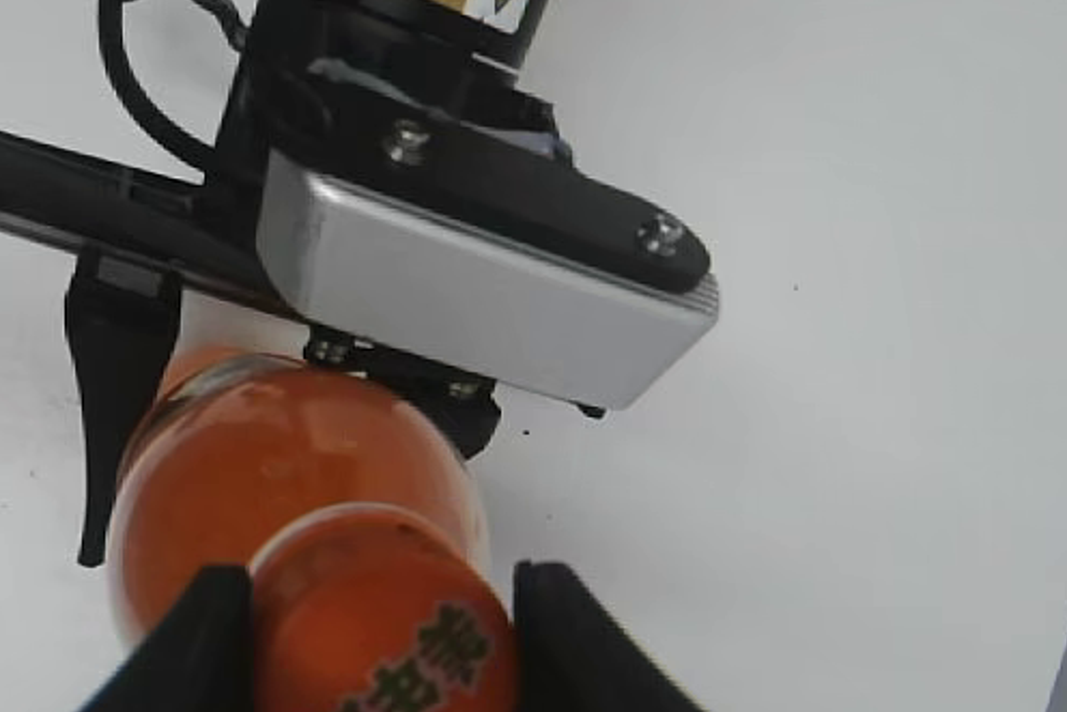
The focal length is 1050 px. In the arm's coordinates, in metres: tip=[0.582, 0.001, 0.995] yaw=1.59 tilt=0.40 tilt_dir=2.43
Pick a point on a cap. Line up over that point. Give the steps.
Cap: pixel (386, 670)
Going straight down, the gripper lands at: (386, 646)
Error right in the image ≈ -0.004 m
Error up in the image ≈ 0.002 m
Image right, in the arm's axes = (cos(yaw), sin(yaw)) = (cos(1.59), sin(1.59)) = (-0.019, 1.000)
Image up, in the arm's axes = (-sin(yaw), cos(yaw)) = (-1.000, -0.019)
Move = error right · image right + error up · image up = -0.004 · (-0.019, 1.000) + 0.002 · (-1.000, -0.019) = (-0.002, -0.004) m
New position = tip + move = (0.582, 0.001) + (-0.002, -0.004) = (0.580, -0.003) m
Distance to move = √((-0.002)² + (-0.004)²) = 0.004 m
Lined up before the move (within 0.02 m)? 0.004 < 0.02, so yes
